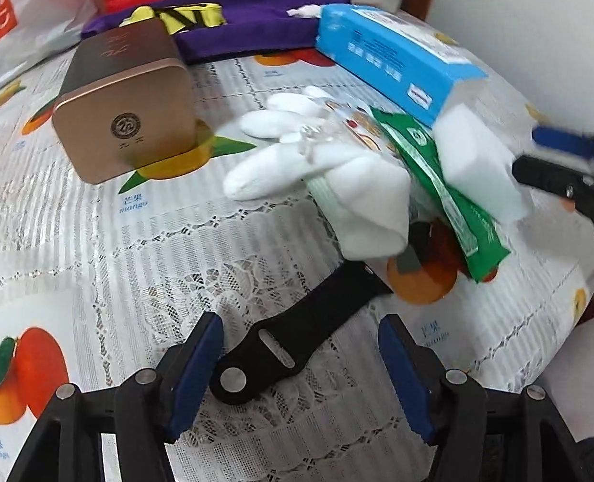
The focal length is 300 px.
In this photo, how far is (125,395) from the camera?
0.061m

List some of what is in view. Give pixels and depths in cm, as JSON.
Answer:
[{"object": "gold-ended dark tin", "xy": [129, 112], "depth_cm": 12.9}, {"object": "sponge", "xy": [473, 160], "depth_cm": 13.4}, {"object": "white glove", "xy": [330, 169], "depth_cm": 13.4}, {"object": "black strap", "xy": [286, 341], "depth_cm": 12.0}, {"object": "blue tissue pack", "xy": [392, 53], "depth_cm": 20.0}]

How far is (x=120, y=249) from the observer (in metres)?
0.132

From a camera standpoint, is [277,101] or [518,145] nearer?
[277,101]

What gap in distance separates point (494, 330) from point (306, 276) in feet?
0.366

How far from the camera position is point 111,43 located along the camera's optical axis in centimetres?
13.6

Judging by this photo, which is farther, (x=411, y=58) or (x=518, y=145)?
(x=518, y=145)

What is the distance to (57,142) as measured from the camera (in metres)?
0.167

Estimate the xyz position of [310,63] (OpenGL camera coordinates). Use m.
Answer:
(0.013, 0.174, -0.252)

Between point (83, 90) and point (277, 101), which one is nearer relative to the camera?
point (83, 90)

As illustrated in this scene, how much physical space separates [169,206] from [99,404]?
0.358 feet

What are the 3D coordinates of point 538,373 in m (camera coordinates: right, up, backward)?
(0.147, -0.081, -0.120)

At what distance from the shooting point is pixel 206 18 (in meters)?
0.241

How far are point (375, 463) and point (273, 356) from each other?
6.6 cm

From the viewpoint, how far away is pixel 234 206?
15.3 cm

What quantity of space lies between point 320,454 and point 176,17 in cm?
38.3

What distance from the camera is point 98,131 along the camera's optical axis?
126mm

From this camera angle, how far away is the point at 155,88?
127 millimetres
